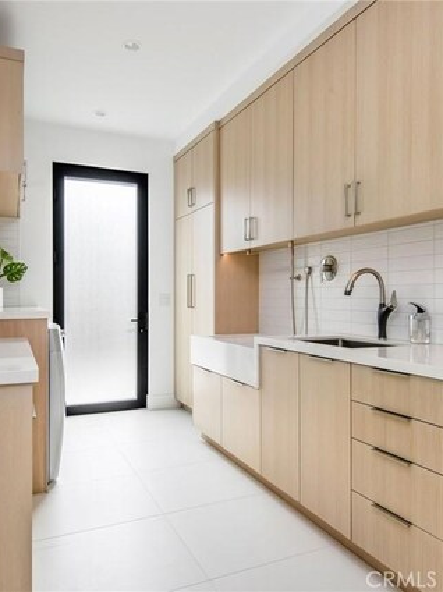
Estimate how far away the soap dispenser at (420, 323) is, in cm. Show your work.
Edge pixels: (419, 303), (419, 344)
Real size: about 19.8 cm
Size in pixels = 344 - 303 = 41 px
Focal length: about 450 px
Depth = focal length * real size / size in pixels = 450 * 19.8 / 41 = 217.3 cm
